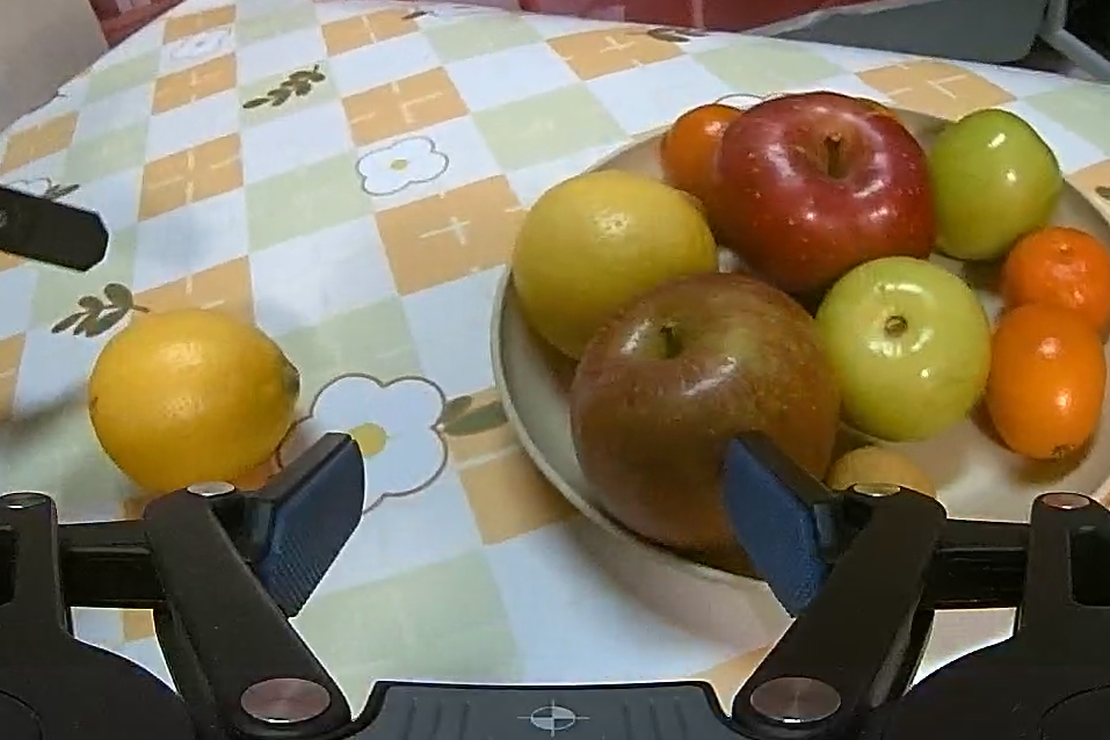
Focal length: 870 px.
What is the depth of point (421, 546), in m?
0.229
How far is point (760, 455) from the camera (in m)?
0.121
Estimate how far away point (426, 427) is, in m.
0.262
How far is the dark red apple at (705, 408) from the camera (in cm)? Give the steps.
Real size ≈ 6.2 cm
Opposite edges: (614, 516), (796, 304)
Apparent size = √((796 - 614)² + (516 - 304)²) = 279 px
Depth = focal length × real size / apparent size = 870 × 6.2 / 279 = 19.3 cm
